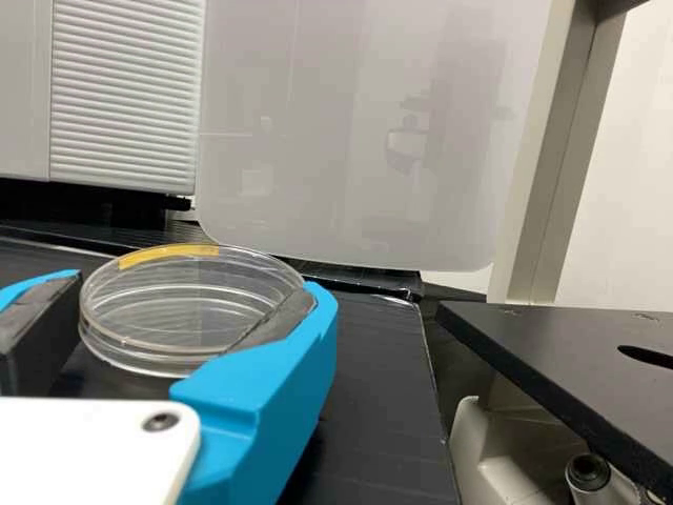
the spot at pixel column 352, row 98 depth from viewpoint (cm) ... 28
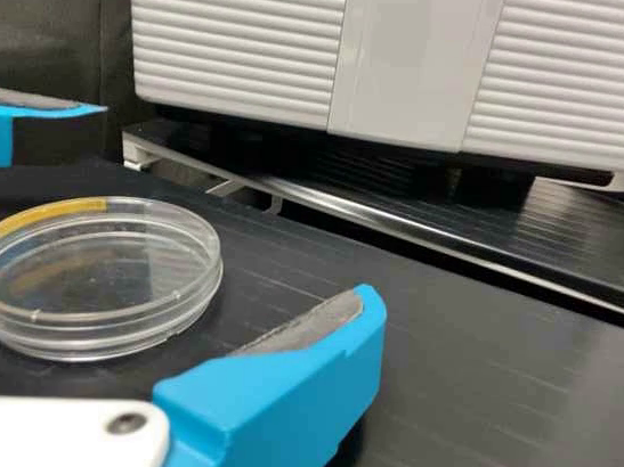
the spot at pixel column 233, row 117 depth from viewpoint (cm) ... 29
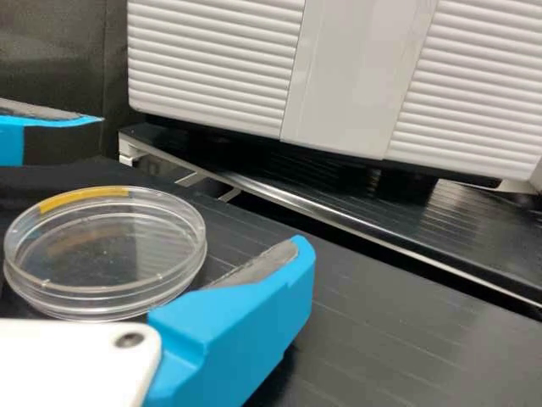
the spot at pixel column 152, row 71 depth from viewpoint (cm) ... 25
